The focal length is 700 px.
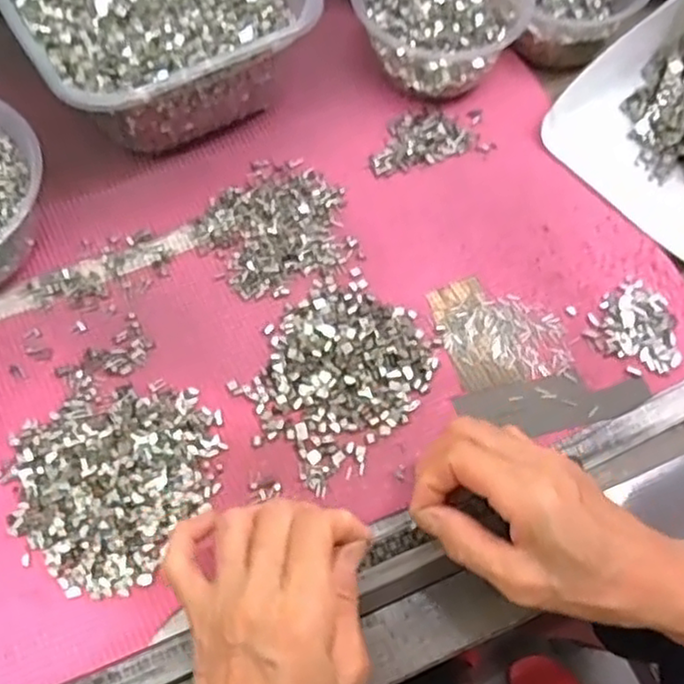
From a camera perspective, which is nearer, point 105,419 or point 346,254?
point 105,419

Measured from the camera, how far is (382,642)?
0.352 metres

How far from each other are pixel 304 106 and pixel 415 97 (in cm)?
7.9

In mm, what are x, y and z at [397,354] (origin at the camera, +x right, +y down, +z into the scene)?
(32, 8, 410)

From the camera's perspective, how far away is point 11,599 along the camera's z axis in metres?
0.348

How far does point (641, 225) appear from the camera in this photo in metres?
0.475

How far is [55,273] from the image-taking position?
43.8 cm

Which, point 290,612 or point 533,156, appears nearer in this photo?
point 290,612

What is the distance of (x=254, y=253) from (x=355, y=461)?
0.490 feet

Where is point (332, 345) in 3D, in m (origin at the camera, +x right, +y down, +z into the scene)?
(-0.005, 0.003, 0.406)

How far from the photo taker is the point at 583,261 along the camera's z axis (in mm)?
455

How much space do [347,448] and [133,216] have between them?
210mm

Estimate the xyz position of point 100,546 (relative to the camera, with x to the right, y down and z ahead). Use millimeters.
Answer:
(-126, 107, 357)

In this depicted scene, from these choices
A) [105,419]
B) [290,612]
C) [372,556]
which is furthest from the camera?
[105,419]

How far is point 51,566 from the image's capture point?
35.4 centimetres

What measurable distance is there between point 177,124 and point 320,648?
0.332m

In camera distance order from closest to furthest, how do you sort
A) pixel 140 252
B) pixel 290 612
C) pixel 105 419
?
pixel 290 612 → pixel 105 419 → pixel 140 252

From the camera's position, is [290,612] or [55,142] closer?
[290,612]

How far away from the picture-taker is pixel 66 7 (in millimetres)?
469

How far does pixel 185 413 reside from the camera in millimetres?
396

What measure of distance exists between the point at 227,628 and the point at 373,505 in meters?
0.118

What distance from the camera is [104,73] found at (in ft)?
1.441

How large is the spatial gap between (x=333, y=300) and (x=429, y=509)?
0.491 ft
